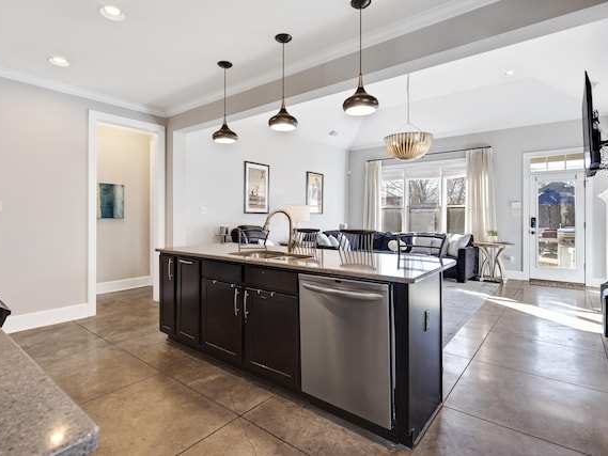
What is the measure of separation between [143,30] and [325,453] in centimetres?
327

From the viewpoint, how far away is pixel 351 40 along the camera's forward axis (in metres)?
2.84

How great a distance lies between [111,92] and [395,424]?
14.6ft

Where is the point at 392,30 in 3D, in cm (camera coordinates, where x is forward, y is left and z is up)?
(265, -68, 153)

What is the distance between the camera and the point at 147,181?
5.88m

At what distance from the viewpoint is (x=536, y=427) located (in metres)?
2.00

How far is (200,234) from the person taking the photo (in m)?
5.43

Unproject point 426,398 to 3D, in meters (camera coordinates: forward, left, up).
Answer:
(2.00, -0.71, -1.00)

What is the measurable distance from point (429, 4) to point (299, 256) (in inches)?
79.5

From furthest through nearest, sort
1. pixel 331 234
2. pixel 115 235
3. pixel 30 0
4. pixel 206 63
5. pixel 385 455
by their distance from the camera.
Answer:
1. pixel 331 234
2. pixel 115 235
3. pixel 206 63
4. pixel 30 0
5. pixel 385 455

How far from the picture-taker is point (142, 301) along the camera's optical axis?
15.7 feet

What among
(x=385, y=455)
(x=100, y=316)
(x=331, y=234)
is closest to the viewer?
(x=385, y=455)

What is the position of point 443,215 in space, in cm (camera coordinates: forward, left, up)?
(772, -314, 29)

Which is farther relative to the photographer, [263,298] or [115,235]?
[115,235]

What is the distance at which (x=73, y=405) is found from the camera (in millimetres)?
526

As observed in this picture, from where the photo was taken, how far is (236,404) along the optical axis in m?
2.19

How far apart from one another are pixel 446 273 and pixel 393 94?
11.5 feet

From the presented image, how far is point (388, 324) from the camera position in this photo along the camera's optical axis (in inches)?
70.3

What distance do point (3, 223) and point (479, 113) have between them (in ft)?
24.8

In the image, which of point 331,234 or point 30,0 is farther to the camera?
point 331,234

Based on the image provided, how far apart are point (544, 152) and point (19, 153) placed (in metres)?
8.03

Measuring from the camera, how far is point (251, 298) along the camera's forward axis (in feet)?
7.92
